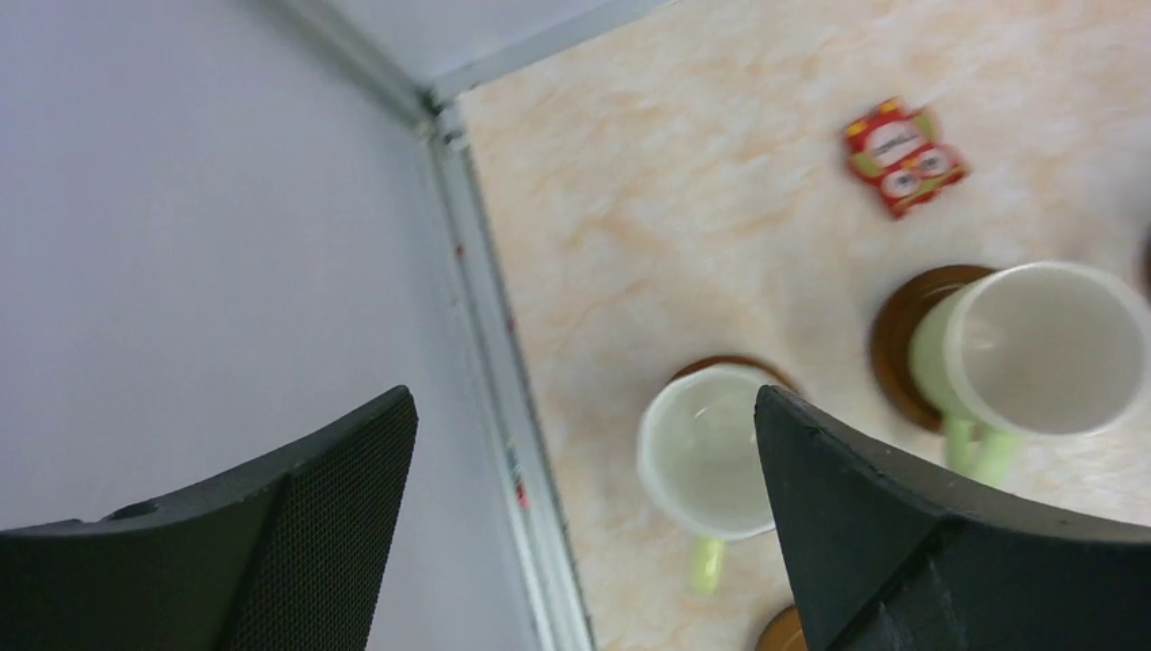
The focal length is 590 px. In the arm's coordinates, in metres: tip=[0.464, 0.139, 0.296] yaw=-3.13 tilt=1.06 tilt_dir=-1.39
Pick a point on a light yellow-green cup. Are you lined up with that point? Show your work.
Light yellow-green cup: at (1029, 345)
Where the gripper would land if lowered straight down: (675, 415)
Error right in the image ≈ 0.183 m
Error up in the image ≈ 0.037 m
Image right, in the arm's axes = (cos(yaw), sin(yaw)) = (cos(-3.13), sin(-3.13)) = (-1.000, -0.012)
Image up, in the arm's axes = (-sin(yaw), cos(yaw)) = (0.012, -1.000)
Move = error right × image right + error up × image up = 0.183 × (-1.000, -0.012) + 0.037 × (0.012, -1.000) = (-0.183, -0.039) m
Goal = tip + move = (0.464, 0.139) + (-0.183, -0.039) = (0.281, 0.100) m
Length of the move = √((-0.183)² + (-0.039)²) = 0.187 m
Lined up (within 0.02 m)? 0.187 ≥ 0.02, so no
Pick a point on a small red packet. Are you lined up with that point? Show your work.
Small red packet: at (900, 159)
Where the gripper would land if lowered straight down: (675, 415)
Error right in the image ≈ 0.137 m
Error up in the image ≈ 0.163 m
Image right, in the arm's axes = (cos(yaw), sin(yaw)) = (cos(-3.13), sin(-3.13)) = (-1.000, -0.012)
Image up, in the arm's axes = (-sin(yaw), cos(yaw)) = (0.012, -1.000)
Move = error right × image right + error up × image up = 0.137 × (-1.000, -0.012) + 0.163 × (0.012, -1.000) = (-0.135, -0.165) m
Goal = tip + move = (0.464, 0.139) + (-0.135, -0.165) = (0.329, -0.026) m
Length of the move = √((-0.135)² + (-0.165)²) = 0.213 m
Lined up (within 0.02 m)? 0.213 ≥ 0.02, so no
